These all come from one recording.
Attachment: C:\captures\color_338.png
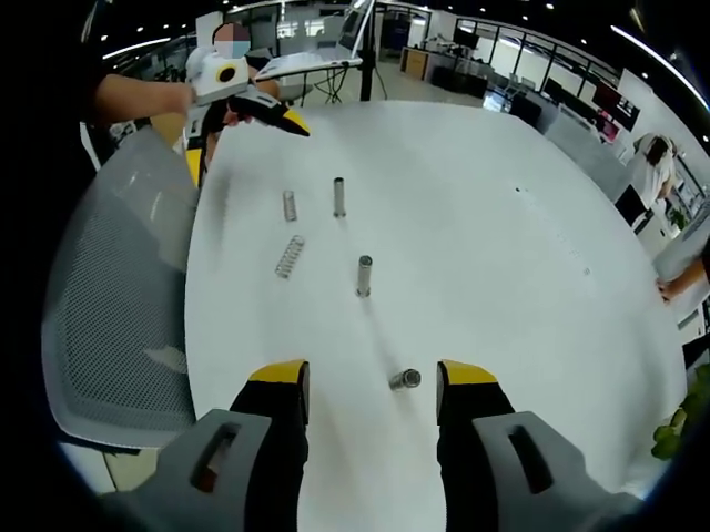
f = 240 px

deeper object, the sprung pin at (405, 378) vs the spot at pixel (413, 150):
The spot at pixel (413, 150)
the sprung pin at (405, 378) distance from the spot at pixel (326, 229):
0.20 m
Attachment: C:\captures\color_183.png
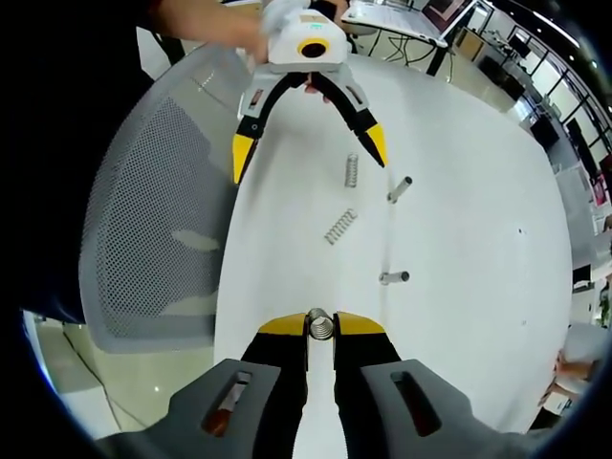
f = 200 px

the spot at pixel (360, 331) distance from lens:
0.08 m
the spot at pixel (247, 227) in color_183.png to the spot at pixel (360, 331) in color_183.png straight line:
0.21 m
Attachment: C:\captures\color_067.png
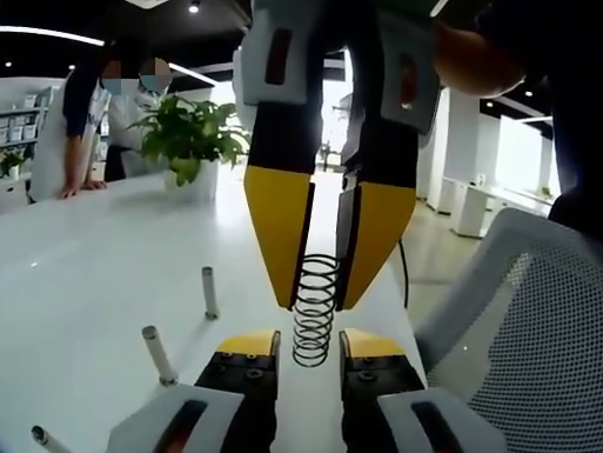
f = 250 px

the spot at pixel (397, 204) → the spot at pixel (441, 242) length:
3.18 m
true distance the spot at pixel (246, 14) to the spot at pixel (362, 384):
4.15 m
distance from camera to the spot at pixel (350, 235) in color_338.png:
0.29 m
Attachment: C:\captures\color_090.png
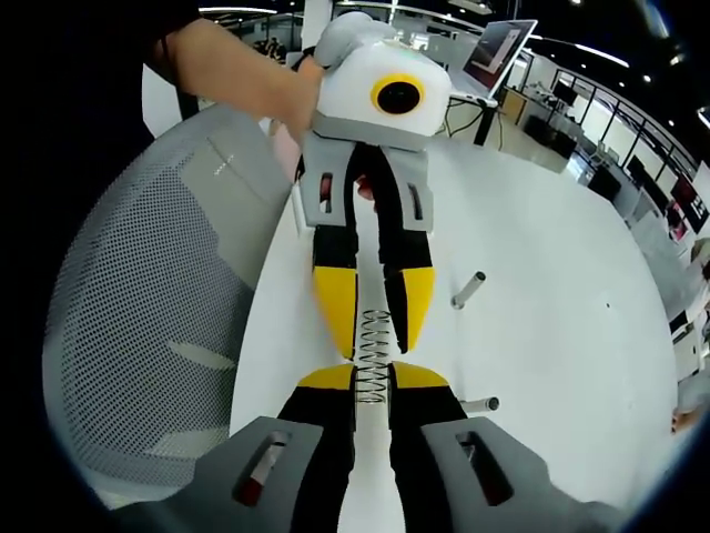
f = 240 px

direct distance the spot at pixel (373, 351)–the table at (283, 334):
0.12 m
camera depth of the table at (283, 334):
0.21 m
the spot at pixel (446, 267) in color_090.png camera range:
0.27 m
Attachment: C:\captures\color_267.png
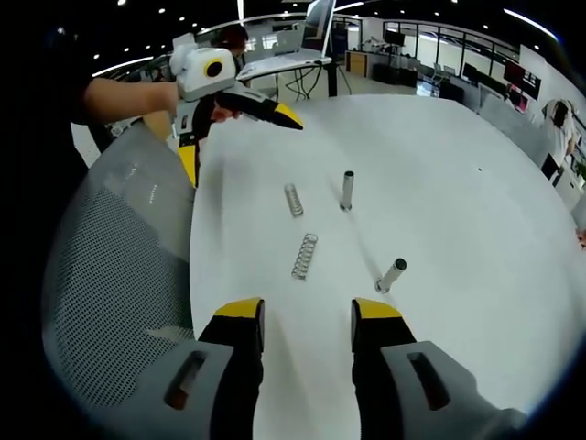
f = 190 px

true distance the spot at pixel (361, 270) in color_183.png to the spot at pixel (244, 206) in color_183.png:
0.18 m
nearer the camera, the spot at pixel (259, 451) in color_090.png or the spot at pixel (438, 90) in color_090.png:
The spot at pixel (259, 451) in color_090.png
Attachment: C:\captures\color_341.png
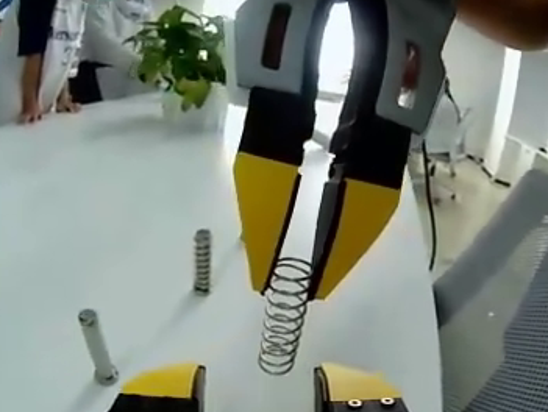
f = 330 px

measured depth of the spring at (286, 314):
0.12 m
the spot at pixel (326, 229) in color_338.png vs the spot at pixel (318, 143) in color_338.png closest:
The spot at pixel (326, 229) in color_338.png
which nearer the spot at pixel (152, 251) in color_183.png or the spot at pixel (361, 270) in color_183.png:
The spot at pixel (152, 251) in color_183.png
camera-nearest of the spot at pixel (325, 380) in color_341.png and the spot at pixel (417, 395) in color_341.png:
The spot at pixel (325, 380) in color_341.png
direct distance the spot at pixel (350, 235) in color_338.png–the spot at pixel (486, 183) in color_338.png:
0.29 m
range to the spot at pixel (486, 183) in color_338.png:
0.39 m
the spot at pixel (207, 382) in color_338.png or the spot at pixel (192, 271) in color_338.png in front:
The spot at pixel (207, 382) in color_338.png
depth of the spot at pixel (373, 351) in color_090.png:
0.13 m
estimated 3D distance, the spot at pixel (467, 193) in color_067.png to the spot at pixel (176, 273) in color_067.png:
3.48 m
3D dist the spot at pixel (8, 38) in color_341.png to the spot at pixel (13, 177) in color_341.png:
0.67 m
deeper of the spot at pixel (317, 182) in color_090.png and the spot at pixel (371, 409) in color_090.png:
The spot at pixel (371, 409) in color_090.png
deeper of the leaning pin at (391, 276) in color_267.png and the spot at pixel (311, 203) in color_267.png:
The spot at pixel (311, 203) in color_267.png
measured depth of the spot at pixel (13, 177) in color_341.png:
0.44 m
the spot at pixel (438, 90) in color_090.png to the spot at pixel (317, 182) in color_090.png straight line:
0.08 m
